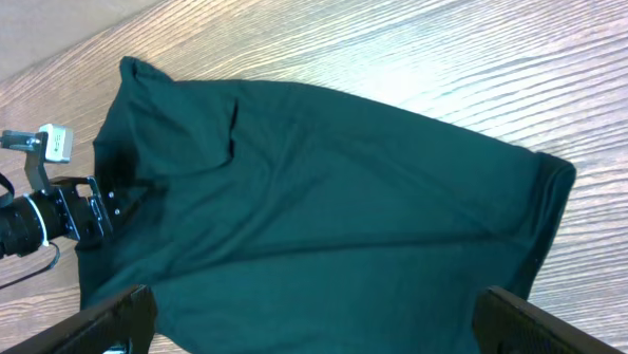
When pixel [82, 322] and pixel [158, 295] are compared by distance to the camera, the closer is pixel [82, 322].
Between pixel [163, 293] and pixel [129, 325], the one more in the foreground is pixel [129, 325].
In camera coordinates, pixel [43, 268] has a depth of 54 centimeters.
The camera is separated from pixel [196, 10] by 48 centimeters.
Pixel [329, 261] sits 40 centimeters from the camera.
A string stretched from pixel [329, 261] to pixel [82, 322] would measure 35 centimeters.
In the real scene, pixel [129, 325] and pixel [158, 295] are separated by 44 centimeters, point to point.
